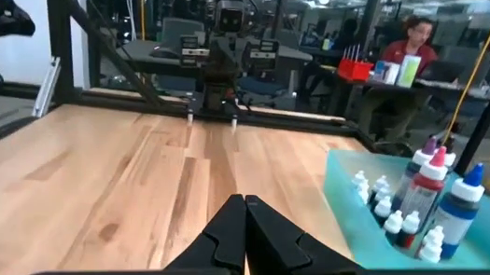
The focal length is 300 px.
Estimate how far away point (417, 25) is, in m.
2.440
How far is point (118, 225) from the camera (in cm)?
35.9
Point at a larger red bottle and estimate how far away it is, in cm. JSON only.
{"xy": [427, 185], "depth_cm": 38.5}
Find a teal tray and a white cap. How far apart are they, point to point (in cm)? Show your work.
Teal tray: at (483, 253), depth ≈ 38.8 cm
White cap: at (392, 225), depth ≈ 36.9 cm
Offset in the image plane ≈ 13.7 cm
Depth offset = 38.8 - 36.9 = 1.9 cm
Total distance = sqrt(offset in the image plane^2 + depth offset^2) = sqrt(13.7^2 + 1.9^2) = 13.8 cm
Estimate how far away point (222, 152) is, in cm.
58.7
